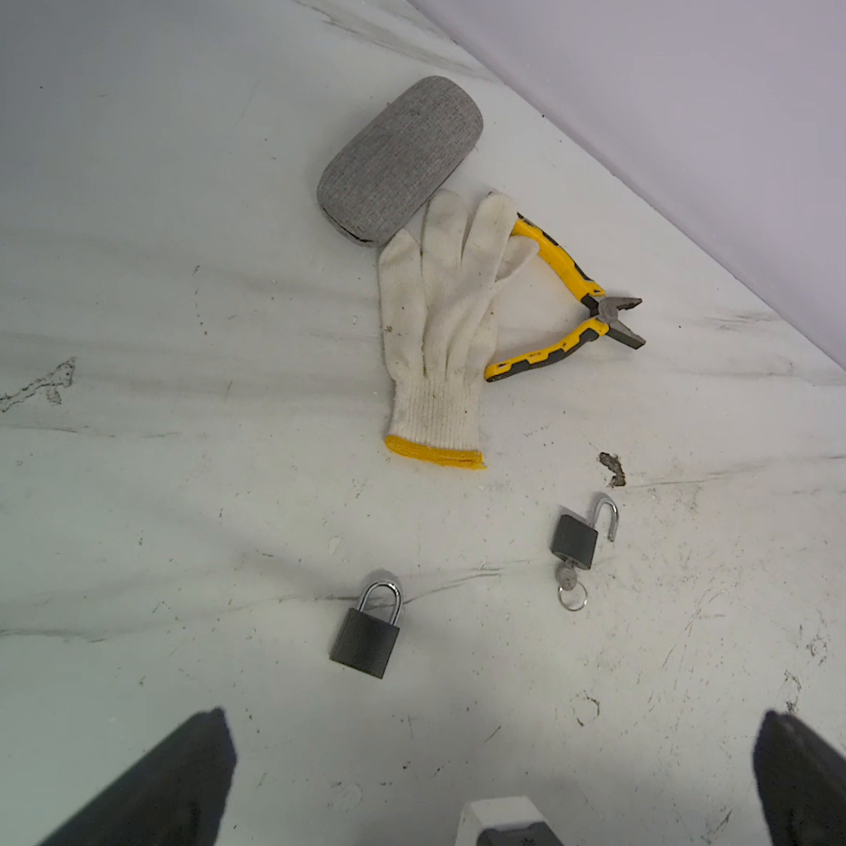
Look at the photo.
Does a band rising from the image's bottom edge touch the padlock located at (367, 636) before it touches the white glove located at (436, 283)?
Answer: yes
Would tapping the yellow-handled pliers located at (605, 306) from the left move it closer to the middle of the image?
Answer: no
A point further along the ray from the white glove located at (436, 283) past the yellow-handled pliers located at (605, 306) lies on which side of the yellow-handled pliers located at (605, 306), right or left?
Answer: right
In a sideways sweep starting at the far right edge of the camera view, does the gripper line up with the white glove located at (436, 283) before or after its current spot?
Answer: after
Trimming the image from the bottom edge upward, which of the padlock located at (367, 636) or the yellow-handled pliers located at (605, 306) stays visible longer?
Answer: the yellow-handled pliers
